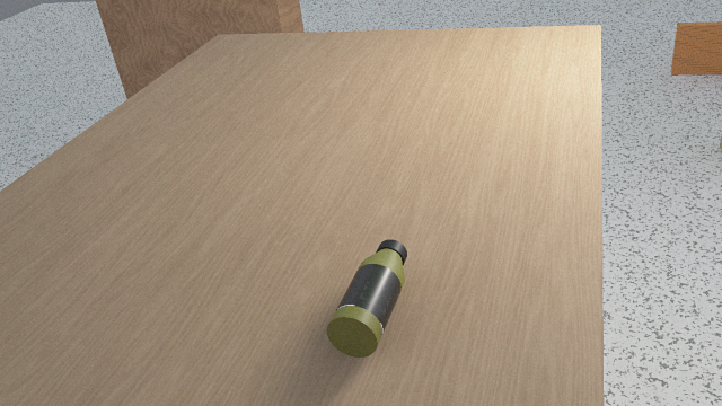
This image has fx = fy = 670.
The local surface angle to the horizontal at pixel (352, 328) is 90°.
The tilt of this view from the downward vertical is 59°.
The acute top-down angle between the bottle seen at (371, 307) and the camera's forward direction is 23°.
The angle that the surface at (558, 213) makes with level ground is 0°.
